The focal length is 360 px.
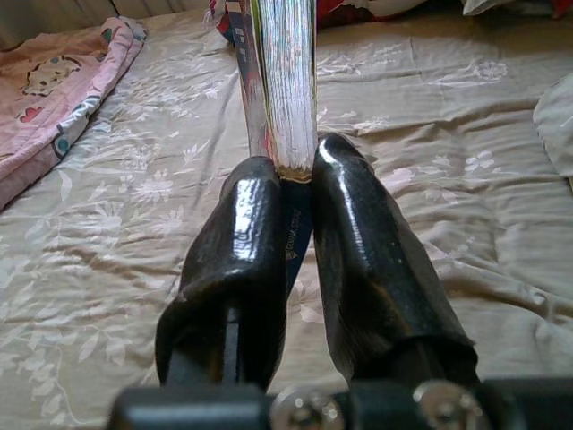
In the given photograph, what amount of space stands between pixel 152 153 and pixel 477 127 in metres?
0.610

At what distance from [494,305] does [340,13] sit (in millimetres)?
817

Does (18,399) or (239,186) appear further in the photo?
(18,399)

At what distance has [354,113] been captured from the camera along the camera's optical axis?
68.3cm

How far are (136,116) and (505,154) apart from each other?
30.22 inches

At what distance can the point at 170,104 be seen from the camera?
2.808ft

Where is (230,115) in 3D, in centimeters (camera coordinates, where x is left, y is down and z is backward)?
(11.3, -21.3, -77.0)

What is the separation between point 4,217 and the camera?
26.46 inches

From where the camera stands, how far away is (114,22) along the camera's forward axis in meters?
1.093

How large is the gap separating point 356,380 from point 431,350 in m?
0.021

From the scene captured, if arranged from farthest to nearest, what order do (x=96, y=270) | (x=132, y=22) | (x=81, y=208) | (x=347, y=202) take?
1. (x=132, y=22)
2. (x=81, y=208)
3. (x=96, y=270)
4. (x=347, y=202)

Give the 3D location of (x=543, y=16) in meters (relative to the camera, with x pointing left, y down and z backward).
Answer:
(-0.564, -0.427, -0.760)

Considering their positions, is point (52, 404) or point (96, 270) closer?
point (52, 404)

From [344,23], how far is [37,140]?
78.1 cm

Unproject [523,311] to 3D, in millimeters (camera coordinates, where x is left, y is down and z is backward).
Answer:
(-258, 104, -378)

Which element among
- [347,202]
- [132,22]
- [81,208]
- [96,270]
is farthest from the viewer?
[132,22]

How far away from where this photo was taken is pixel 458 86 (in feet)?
2.203

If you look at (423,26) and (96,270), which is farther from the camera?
(423,26)

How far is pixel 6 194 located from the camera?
0.688 m

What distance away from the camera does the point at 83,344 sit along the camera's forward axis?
0.458 m

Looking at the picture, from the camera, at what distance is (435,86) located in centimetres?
68.8

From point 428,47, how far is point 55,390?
900 millimetres

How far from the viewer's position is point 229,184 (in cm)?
7.6
